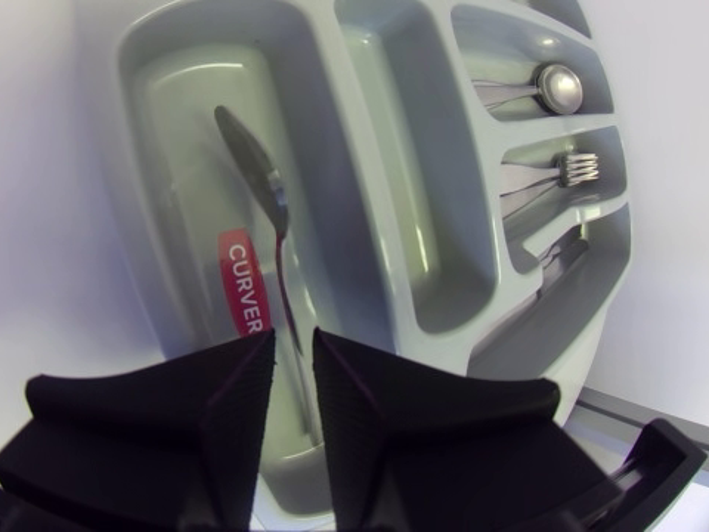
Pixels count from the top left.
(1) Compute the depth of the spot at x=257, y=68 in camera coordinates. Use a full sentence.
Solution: The camera sees the spot at x=257, y=68 at a depth of 10.2 cm.
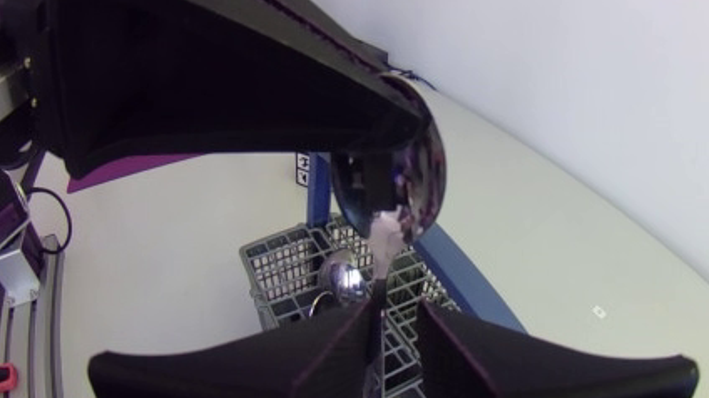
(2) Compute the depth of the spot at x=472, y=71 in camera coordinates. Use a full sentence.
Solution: The camera sees the spot at x=472, y=71 at a depth of 85.3 cm.
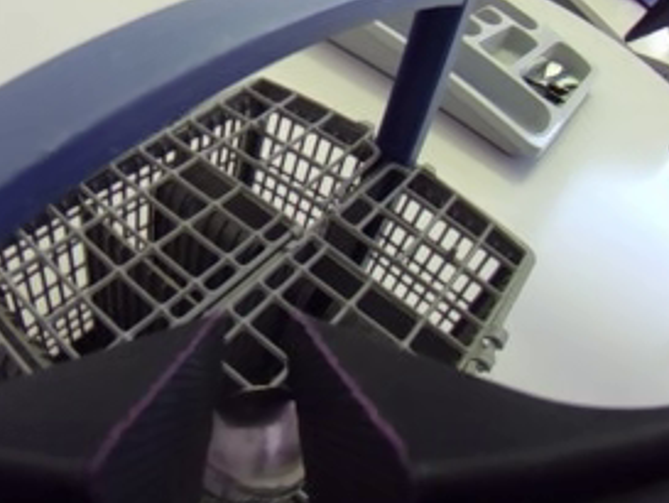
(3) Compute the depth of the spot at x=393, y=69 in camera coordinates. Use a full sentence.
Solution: The camera sees the spot at x=393, y=69 at a depth of 49.8 cm.
